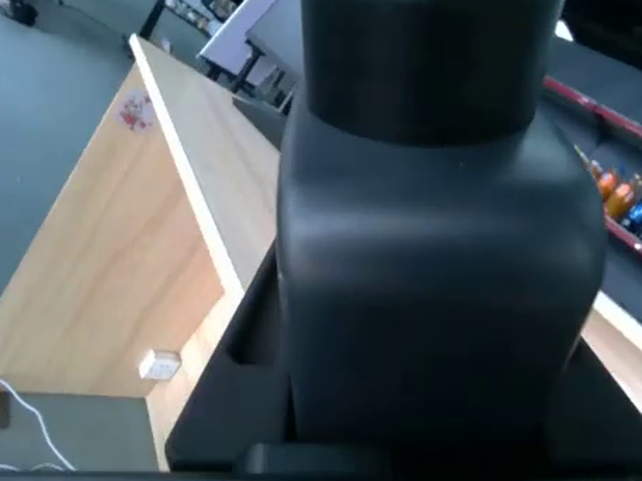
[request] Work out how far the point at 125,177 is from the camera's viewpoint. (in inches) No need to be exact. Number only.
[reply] 42
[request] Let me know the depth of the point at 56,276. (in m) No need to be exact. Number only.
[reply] 1.16
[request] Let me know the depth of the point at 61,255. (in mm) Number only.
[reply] 1128
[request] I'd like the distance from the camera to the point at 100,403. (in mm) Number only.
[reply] 1418
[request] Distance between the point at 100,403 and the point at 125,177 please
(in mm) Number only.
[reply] 753
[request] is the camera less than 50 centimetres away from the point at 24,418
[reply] No.
